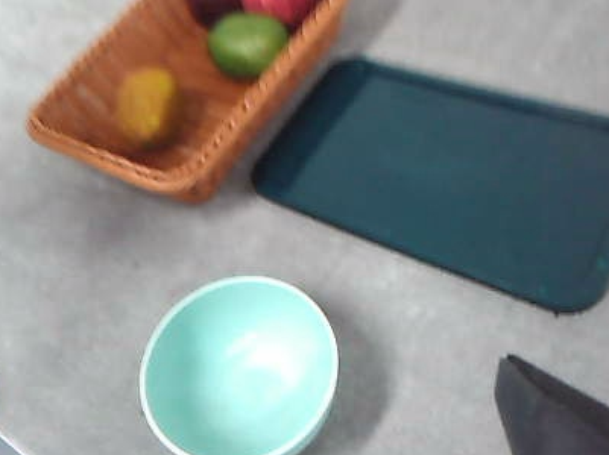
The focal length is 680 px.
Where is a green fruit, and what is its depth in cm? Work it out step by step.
Pixel: (248, 41)
Endpoints: (221, 69), (266, 16)
Span in pixels = √((266 - 221)² + (69 - 16)²) = 70 px
Physical span ≈ 5.9 cm
Depth = focal length · physical span / span in pixels = 680 · 5.9 / 70 = 57.3 cm
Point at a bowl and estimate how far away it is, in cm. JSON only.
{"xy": [237, 382], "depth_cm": 44.9}
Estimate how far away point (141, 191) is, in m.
0.58
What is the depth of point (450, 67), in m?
0.58
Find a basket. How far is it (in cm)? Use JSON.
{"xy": [157, 34], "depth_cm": 65.2}
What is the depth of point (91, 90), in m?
0.61
